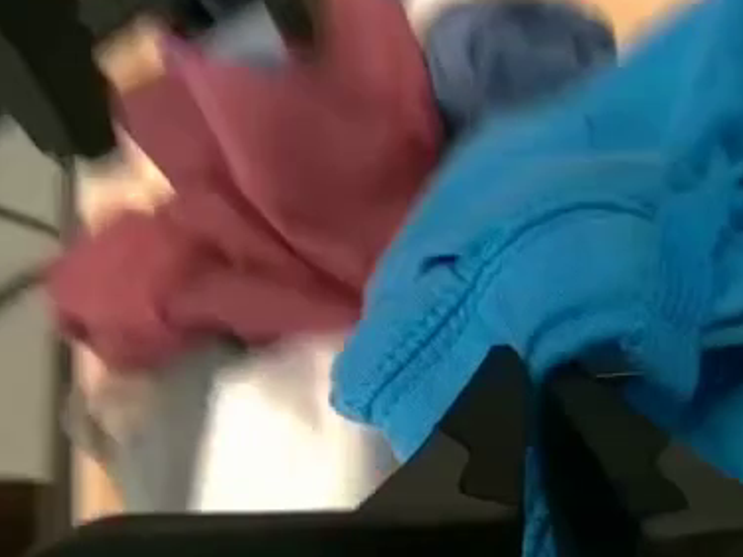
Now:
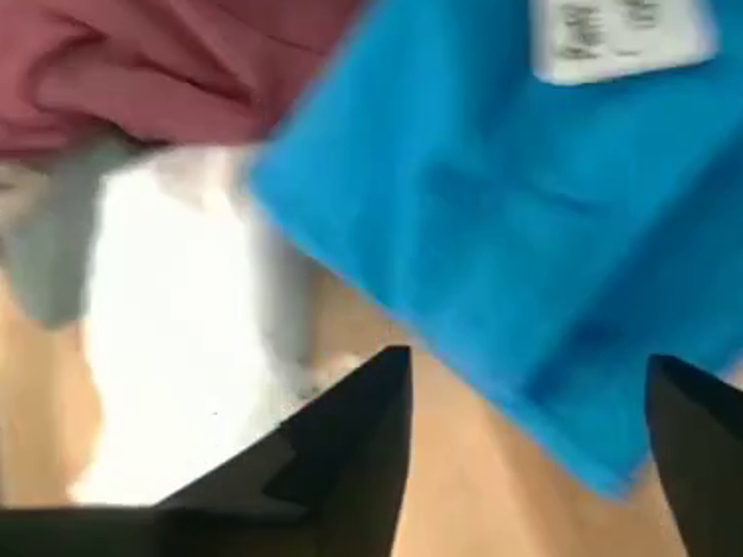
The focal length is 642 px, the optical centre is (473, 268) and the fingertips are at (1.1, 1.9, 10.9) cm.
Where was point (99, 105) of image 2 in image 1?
[214, 315]
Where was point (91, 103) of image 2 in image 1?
[207, 315]
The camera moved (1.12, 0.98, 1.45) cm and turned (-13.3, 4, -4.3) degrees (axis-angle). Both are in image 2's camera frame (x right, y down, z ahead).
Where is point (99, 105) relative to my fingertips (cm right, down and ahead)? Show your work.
In image 1: (214, 315)
Lens distortion: small
Corrected for the turn = (214, 315) rotated by (13.3, -4, 4.3) degrees = (159, 142)
Parallax in x = 159 - 99 = 60 px
Pixels from centre = 159 - 473 = -314 px
Depth = (focal length × move right - pixels from centre × move ahead) / parallax = (642 × 1.12 - (-314) × 1.45) / 60 = (719.04 - (-455.3)) / 60 = 1174.34 / 60 = 19.6 cm
Right of the camera = (x - centre x) × depth / focal length = (99 - 473) × 19.6 / 642 = -11.4 cm
Down from the camera = (y - centre y) × depth / focal length = (105 - 268) × 19.6 / 642 = -5.0 cm
From the fingertips = (right, down, depth) - fingertips = (-11.4, -5.0, 19.6) - (1.1, 1.9, 10.9) = (-12.5, -6.9, 8.7) cm
Between the fingers? no
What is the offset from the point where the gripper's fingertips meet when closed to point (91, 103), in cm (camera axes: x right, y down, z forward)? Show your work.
In image 1: (207, 315)
Lens distortion: small
Corrected for the turn = (207, 315) rotated by (13.3, -4, 4.3) degrees = (151, 141)
Parallax in x = 151 - 91 = 60 px
Pixels from centre = 151 - 473 = -322 px
Depth = (focal length × move right - pixels from centre × move ahead) / parallax = (642 × 1.12 - (-322) × 1.45) / 60 = (719.04 - (-466.9)) / 60 = 1185.94 / 60 = 19.8 cm
Right of the camera = (x - centre x) × depth / focal length = (91 - 473) × 19.8 / 642 = -11.8 cm
Down from the camera = (y - centre y) × depth / focal length = (103 - 268) × 19.8 / 642 = -5.1 cm
From the fingertips = (right, down, depth) - fingertips = (-11.8, -5.1, 19.8) - (1.1, 1.9, 10.9) = (-12.9, -7.0, 8.9) cm
Between the fingers? no
